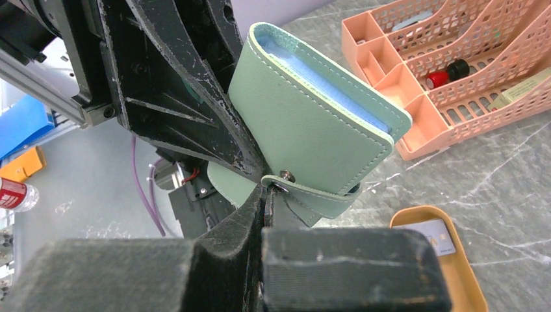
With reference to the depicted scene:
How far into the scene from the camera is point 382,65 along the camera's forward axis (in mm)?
627

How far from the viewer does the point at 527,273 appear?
448 millimetres

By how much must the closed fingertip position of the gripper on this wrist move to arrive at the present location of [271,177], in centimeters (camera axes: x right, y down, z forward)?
(0.1, -0.8, -1.3)

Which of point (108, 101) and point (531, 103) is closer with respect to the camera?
point (108, 101)

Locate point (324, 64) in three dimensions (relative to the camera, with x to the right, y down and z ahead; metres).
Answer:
(0.018, -0.038, 0.117)

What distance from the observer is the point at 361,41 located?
2.127 feet

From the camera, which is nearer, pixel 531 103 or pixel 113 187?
pixel 531 103

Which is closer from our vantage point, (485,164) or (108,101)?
(108,101)

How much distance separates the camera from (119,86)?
133 mm

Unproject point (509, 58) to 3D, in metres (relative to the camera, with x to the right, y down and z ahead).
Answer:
(0.405, -0.171, 0.495)

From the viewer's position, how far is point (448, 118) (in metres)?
0.573

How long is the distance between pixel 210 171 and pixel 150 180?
520 millimetres

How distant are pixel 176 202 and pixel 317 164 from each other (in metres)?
0.544

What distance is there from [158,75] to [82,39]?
0.111ft

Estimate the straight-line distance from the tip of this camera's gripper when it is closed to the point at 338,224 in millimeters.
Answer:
414

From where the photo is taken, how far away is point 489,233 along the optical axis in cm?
48.1

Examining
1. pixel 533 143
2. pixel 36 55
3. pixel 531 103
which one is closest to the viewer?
pixel 36 55

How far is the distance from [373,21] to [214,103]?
1.955 ft

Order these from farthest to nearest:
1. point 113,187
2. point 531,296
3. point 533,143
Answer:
point 113,187 > point 533,143 > point 531,296

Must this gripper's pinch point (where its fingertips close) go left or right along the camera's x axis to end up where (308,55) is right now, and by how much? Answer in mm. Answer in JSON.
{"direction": "right", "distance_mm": 18}

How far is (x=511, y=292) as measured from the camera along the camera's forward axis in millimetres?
442

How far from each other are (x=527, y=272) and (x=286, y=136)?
0.548 meters

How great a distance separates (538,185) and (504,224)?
10.0 centimetres

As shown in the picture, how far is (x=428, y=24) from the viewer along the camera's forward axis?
1.983 ft

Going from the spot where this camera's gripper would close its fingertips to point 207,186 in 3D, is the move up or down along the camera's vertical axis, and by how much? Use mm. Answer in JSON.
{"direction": "down", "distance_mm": 48}

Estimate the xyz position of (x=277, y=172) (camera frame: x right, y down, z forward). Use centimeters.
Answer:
(-0.1, 0.9, 14.1)

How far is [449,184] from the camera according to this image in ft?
1.722
